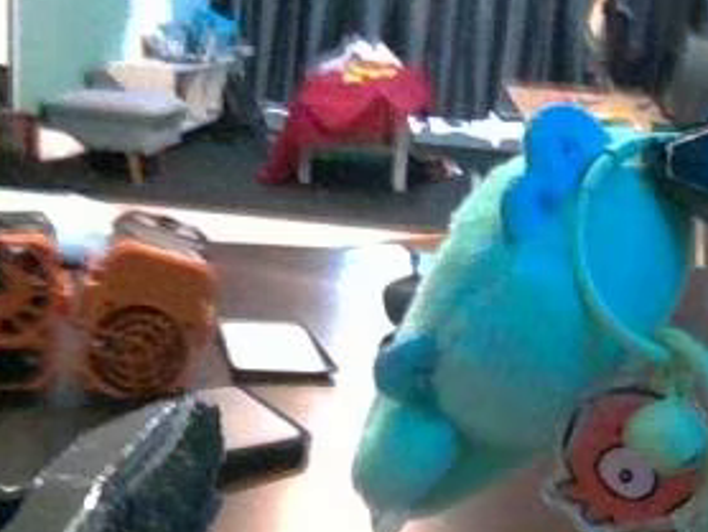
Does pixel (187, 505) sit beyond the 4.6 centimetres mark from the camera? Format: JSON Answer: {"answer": true}
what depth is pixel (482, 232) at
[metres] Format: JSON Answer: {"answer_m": 0.187}
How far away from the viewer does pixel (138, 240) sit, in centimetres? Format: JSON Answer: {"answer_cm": 50.6}
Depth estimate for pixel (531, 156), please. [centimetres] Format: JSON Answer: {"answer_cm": 18.1}
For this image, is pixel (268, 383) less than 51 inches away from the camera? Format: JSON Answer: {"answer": true}
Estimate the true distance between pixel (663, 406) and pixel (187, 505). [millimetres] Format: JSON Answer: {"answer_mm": 97}
